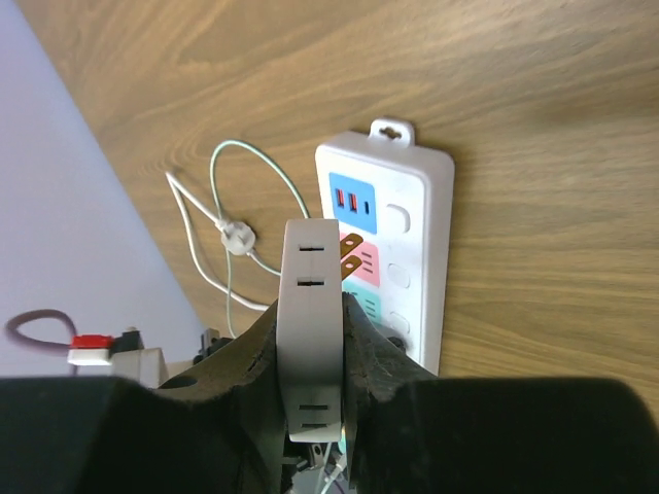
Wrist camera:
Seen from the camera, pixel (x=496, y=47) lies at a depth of seven inches.
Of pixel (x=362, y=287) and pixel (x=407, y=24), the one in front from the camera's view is pixel (x=407, y=24).
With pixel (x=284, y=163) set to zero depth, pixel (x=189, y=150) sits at four inches.
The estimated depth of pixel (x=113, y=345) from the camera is eight inches.
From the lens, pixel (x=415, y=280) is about nine inches away.
